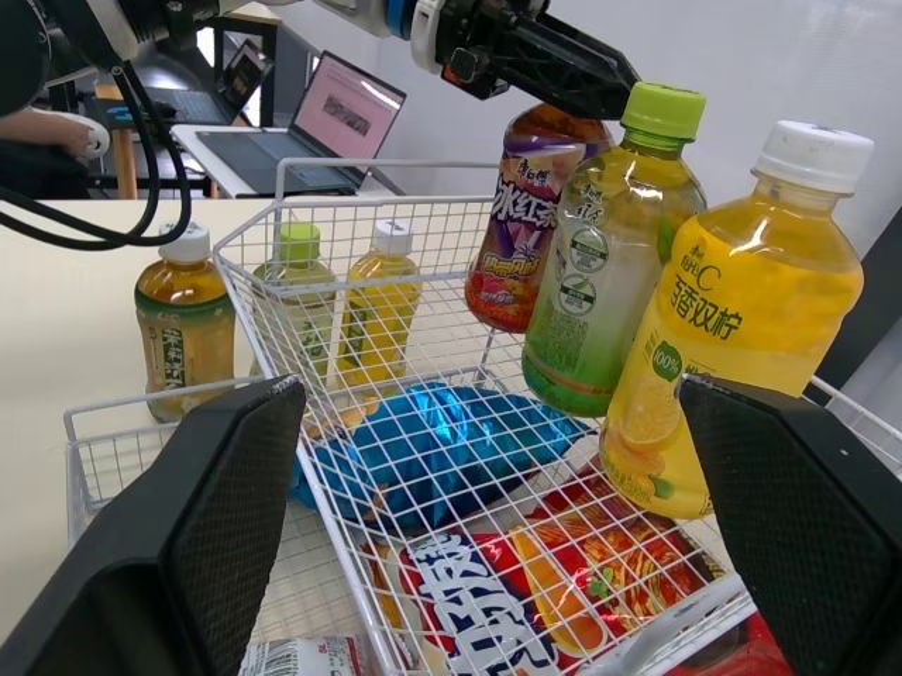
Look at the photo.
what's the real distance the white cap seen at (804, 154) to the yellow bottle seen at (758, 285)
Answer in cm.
Approx. 4.1 centimetres

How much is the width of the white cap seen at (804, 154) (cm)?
Approx. 1.8 centimetres

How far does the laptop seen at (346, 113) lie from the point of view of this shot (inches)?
Approx. 45.5 inches

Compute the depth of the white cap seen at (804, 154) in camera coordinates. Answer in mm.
Approx. 164 millimetres

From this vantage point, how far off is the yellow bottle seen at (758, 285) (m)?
Approx. 0.172 metres

